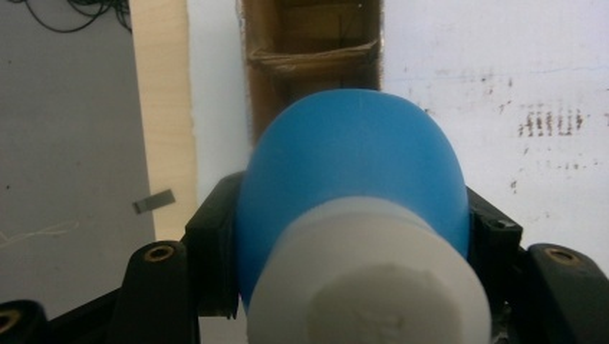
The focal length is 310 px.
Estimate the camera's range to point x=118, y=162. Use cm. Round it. 112 centimetres.
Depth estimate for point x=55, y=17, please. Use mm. 1079 millimetres.
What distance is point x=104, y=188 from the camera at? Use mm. 1142 millimetres.
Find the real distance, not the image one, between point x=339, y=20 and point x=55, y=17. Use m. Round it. 1.20 metres.
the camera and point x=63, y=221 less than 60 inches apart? Yes.
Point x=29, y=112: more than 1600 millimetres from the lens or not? No.
